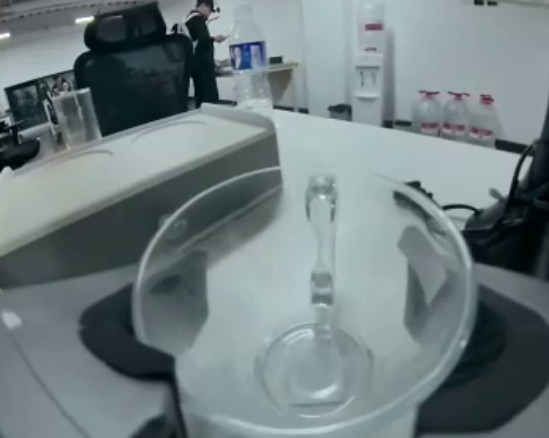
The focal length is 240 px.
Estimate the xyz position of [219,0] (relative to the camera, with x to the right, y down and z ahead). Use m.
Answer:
(-0.999, -3.219, 2.646)

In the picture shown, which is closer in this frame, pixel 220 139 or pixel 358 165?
pixel 220 139

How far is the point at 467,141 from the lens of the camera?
1.589m

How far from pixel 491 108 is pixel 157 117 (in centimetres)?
233.8

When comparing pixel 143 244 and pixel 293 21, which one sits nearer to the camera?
pixel 143 244

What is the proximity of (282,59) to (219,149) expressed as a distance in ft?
10.176

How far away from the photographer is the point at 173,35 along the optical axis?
72.6cm

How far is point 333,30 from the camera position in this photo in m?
1.846

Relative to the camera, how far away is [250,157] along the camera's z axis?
0.206m

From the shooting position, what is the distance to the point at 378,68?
65.66 inches

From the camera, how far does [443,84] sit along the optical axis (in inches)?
61.84

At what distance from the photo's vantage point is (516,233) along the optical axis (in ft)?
0.387

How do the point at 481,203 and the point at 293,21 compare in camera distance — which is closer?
the point at 481,203

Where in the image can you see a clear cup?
(306,329)

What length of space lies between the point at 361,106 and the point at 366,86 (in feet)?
0.681

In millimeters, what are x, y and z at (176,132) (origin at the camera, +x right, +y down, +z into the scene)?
(-104, -84, 230)

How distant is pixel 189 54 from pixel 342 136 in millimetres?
800

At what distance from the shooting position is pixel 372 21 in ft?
4.785
